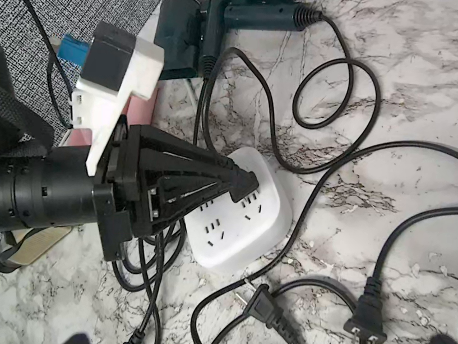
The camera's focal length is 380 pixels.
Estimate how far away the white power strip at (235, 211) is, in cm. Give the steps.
Real span ~ 10.2 cm
Edge pixels: (190, 244), (277, 182)
Span in the image = sqrt((277 - 190)**2 + (244 - 182)**2) = 107 px
Distance = focal length * real span / span in the image = 380 * 10.2 / 107 = 36.2 cm
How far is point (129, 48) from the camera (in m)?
0.224
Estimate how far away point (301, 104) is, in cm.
42.5
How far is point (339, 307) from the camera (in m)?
0.297
